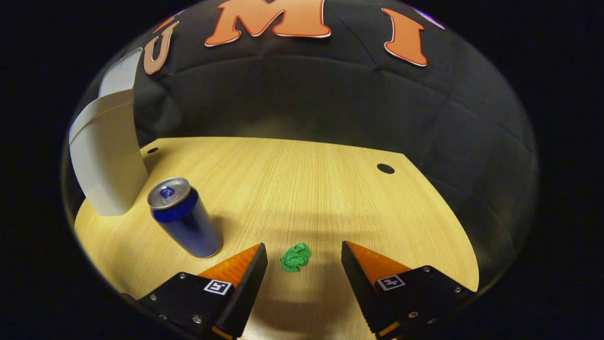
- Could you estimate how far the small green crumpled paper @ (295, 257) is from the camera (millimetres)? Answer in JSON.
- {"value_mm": 166}
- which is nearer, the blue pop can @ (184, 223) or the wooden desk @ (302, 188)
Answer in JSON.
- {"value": "blue pop can"}
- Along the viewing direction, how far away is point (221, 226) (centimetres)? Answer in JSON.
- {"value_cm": 21.0}
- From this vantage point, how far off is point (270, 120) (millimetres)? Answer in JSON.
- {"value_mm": 474}
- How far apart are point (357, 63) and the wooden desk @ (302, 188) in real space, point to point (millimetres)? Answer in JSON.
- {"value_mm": 411}
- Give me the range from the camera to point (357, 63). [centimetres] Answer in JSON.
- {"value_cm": 33.4}
